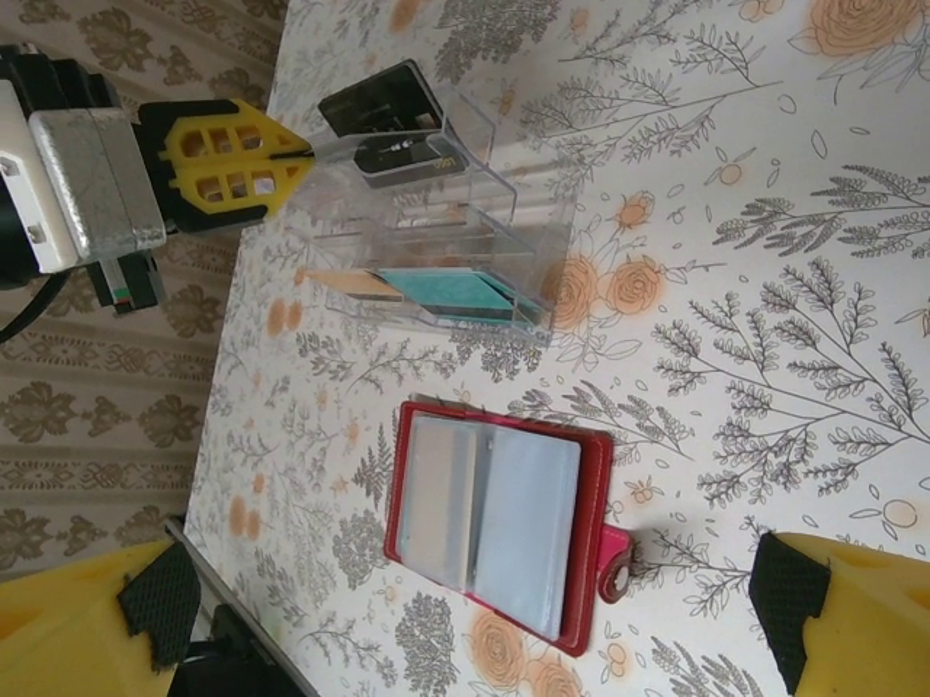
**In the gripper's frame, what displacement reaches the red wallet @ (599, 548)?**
6.1 cm to the right, 12.5 cm down, 13.1 cm forward

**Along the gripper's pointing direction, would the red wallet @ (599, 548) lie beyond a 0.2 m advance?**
no

